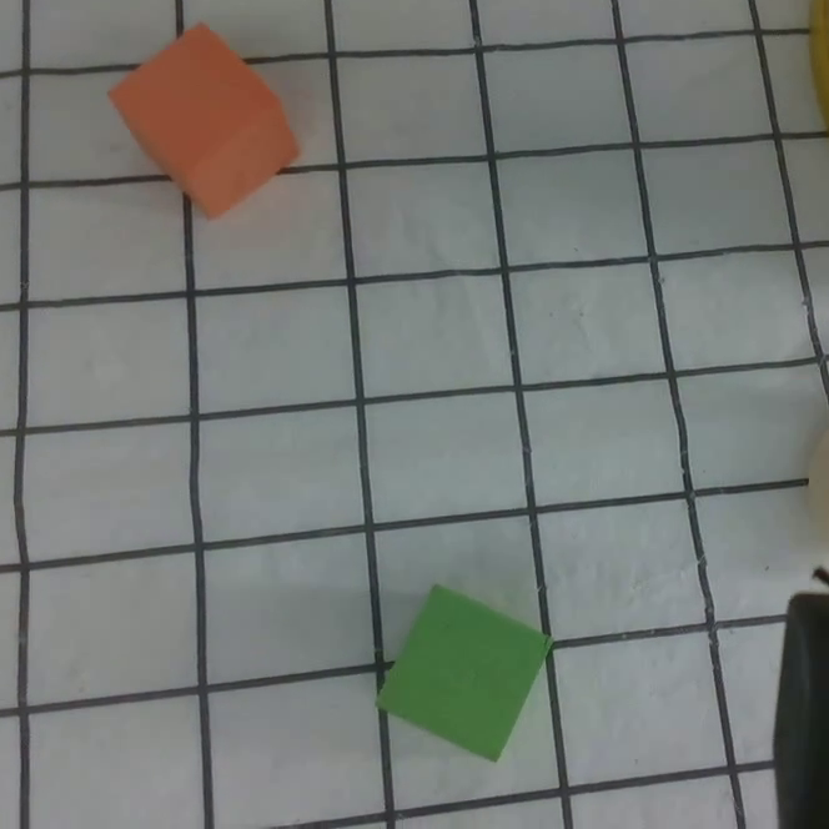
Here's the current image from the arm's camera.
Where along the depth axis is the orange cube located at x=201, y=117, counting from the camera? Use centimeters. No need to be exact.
Maybe 33 centimeters.
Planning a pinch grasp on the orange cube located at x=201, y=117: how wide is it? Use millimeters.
About 40 millimeters across.
